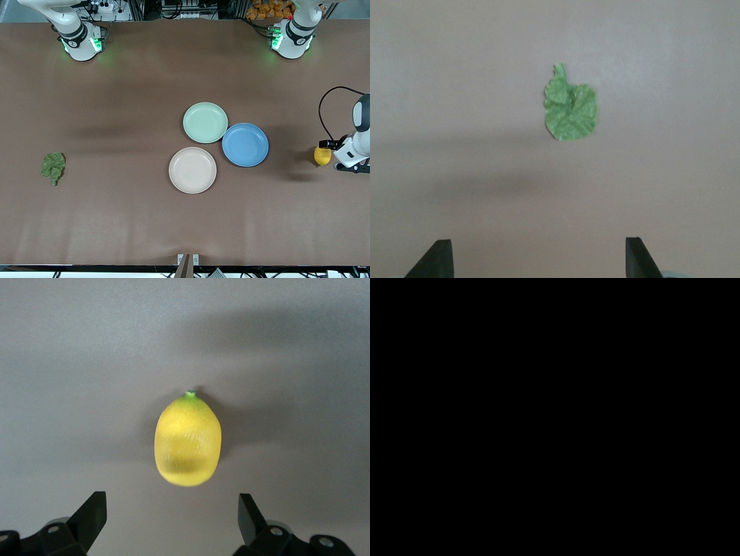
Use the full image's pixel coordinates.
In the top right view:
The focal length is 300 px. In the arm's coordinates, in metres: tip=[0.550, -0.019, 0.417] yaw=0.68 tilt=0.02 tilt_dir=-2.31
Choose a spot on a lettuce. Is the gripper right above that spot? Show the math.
Lettuce: at (571, 106)
Where the gripper would land: (556, 140)
Error right in the picture ≈ 0.029 m
Error up in the picture ≈ 0.065 m
Picture right, in the arm's axes = (cos(yaw), sin(yaw)) = (cos(0.68), sin(0.68)) = (0.778, 0.629)
Picture up, in the arm's axes = (-sin(yaw), cos(yaw)) = (-0.629, 0.778)
Move = error right · picture right + error up · picture up = 0.029 · (0.778, 0.629) + 0.065 · (-0.629, 0.778) = (-0.018, 0.069) m
Target = tip + move = (0.550, -0.019) + (-0.018, 0.069) = (0.532, 0.050) m
Distance to move = √((-0.018)² + 0.069²) = 0.071 m
Lined up (within 0.02 m)? 0.071 ≥ 0.02, so no
